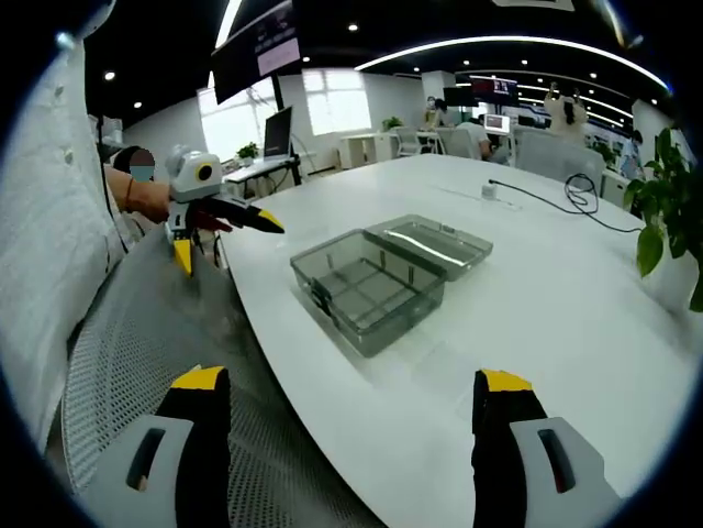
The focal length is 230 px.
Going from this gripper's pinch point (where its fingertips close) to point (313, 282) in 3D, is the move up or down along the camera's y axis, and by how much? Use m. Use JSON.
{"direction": "up", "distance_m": 0.047}

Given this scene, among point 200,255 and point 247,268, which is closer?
point 200,255

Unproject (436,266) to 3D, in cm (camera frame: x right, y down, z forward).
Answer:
(9.1, -0.2, 24.0)

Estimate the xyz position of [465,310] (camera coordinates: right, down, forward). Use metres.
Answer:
(0.129, 0.048, 0.242)

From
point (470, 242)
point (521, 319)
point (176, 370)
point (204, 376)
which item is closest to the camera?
point (204, 376)

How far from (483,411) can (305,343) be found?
201mm

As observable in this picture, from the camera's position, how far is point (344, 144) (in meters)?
4.568

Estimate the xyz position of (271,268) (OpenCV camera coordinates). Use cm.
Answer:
(-13.7, 0.0, 37.9)

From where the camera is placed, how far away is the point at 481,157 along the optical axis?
1.773 metres

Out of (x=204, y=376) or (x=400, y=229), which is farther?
(x=400, y=229)

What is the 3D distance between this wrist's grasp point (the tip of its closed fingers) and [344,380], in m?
0.083

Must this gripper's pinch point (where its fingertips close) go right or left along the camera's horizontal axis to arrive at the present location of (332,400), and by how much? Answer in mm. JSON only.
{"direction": "left", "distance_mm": 22}

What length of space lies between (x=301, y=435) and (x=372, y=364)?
0.095 meters

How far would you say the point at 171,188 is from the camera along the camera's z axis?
241mm

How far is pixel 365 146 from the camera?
4561 millimetres

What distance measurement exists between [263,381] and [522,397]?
0.748 feet

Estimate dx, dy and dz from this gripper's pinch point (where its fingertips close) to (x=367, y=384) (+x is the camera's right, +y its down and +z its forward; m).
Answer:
(0.009, 0.042, 0.064)

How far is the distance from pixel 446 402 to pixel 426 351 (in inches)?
2.27

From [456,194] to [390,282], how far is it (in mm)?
418

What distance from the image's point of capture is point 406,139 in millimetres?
3300

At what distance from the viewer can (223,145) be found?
371.1cm

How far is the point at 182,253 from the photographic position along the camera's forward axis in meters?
0.201

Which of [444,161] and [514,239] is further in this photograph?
[444,161]

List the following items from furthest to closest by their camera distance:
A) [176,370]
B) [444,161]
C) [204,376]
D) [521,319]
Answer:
[444,161] > [521,319] > [176,370] > [204,376]

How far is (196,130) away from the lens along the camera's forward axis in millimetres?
3283

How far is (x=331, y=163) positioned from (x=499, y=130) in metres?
3.884

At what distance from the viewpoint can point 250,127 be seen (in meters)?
3.826
